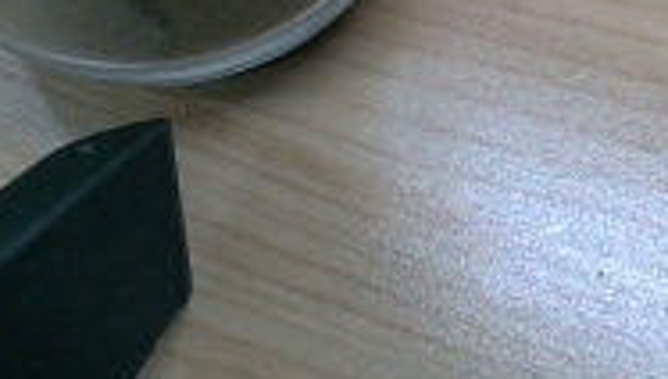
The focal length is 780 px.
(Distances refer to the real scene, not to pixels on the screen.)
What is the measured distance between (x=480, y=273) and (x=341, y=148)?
3.0cm

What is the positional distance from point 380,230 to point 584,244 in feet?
0.101

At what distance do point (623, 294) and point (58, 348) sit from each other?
74mm

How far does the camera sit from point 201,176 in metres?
0.129

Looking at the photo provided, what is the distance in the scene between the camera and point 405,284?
0.382 ft

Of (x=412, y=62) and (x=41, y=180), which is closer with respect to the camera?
(x=41, y=180)

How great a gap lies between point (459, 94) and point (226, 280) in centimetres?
4.6

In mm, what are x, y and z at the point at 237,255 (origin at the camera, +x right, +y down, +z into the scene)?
(-14, 10, 123)

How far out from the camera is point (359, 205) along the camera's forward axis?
122 mm

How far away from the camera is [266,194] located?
126mm

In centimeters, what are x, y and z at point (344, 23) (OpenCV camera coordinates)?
(0.2, -2.9, 13.5)

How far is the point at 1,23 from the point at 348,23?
0.168 ft

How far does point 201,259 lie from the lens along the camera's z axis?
0.124 meters

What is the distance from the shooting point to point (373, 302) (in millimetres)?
116

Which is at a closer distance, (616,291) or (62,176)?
(62,176)

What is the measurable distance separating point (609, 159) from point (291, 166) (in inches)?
1.97

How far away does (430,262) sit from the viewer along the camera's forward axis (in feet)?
0.383

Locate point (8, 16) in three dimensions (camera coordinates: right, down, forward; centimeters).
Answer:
(-4.3, -2.4, 11.3)

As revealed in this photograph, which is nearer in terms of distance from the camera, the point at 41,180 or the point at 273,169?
the point at 41,180

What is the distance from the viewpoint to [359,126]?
127mm

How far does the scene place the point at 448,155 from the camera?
122 millimetres
